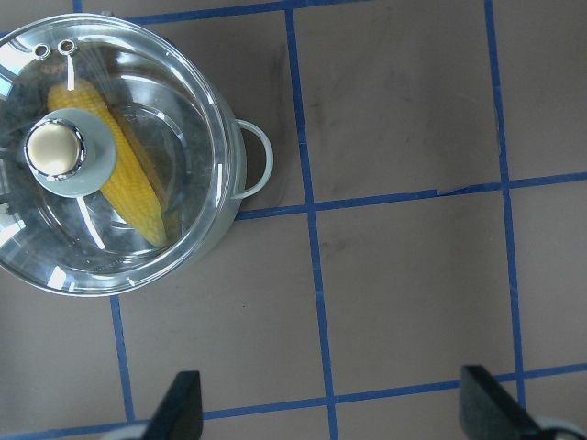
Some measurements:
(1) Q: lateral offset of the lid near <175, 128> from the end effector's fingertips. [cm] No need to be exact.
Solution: 13 cm left
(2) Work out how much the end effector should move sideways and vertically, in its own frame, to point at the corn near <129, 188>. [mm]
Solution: 170 mm left and 66 mm up
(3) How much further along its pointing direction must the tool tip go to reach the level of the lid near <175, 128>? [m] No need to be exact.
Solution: 0.28 m
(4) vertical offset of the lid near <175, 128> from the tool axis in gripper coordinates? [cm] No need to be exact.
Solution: 12 cm up
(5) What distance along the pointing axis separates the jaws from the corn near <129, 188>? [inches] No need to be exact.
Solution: 10 in
